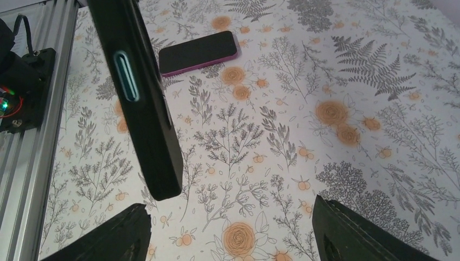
* **Cam view up-or-down from the tool axis for the phone at (210, 50):** Up
* **fingertip approach offset of the phone at (210, 50):** 15 in
* **the phone at (210, 50) offset from gripper (L/R):** 2 in left
